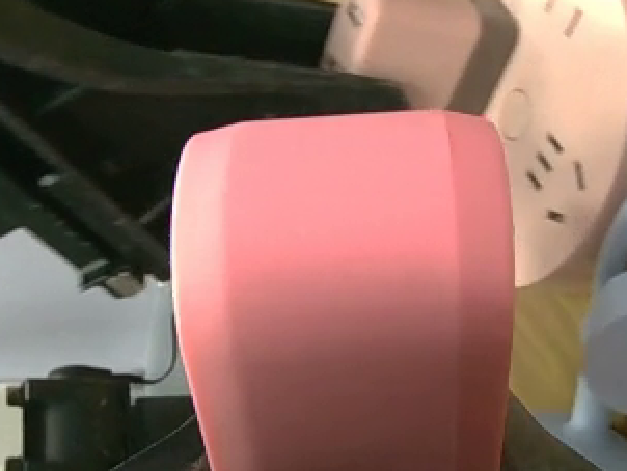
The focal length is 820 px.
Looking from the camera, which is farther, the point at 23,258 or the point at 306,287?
the point at 23,258

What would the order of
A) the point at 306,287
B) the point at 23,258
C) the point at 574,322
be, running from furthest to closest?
the point at 23,258 → the point at 574,322 → the point at 306,287

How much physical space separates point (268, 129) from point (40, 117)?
14.2cm

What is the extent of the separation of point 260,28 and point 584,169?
0.10 metres

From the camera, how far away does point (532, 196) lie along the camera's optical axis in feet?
0.74

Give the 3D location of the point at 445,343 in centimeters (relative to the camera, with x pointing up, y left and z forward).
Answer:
(-1.0, -1.2, 7.5)

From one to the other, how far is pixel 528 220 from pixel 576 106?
0.120 feet

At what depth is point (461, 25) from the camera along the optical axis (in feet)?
0.73

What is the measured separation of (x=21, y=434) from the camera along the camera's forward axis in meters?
0.53

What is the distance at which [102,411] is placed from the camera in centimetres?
55.9

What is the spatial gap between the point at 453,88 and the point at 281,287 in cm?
17.0

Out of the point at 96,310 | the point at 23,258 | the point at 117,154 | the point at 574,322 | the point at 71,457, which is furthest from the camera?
the point at 96,310

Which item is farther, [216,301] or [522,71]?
[522,71]

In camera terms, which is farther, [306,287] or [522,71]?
[522,71]

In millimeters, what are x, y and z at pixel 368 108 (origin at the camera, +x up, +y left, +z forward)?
(35, -16, 229)

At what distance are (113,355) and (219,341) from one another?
2.953ft

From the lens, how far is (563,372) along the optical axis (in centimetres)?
24.7

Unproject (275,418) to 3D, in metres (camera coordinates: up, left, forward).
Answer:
(-0.018, 0.004, 0.079)

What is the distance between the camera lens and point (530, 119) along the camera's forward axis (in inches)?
8.97

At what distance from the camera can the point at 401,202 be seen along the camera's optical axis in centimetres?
7.5

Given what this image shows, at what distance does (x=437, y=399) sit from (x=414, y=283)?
0.01 metres

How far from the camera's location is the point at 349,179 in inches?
3.00

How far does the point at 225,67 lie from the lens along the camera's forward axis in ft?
0.71
